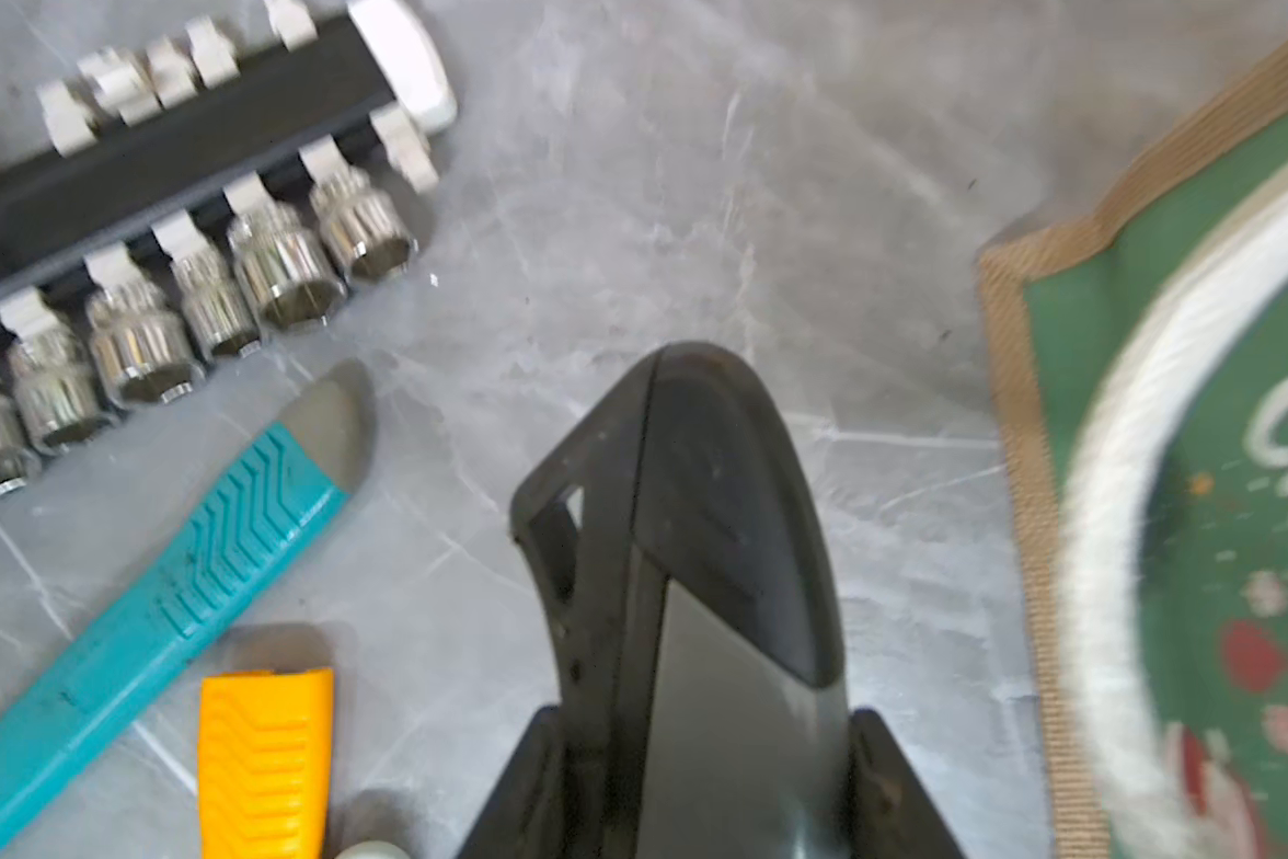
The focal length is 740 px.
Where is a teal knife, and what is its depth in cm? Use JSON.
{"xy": [287, 484], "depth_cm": 22.1}
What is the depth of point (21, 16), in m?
0.27
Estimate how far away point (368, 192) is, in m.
0.24
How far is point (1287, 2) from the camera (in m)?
0.33
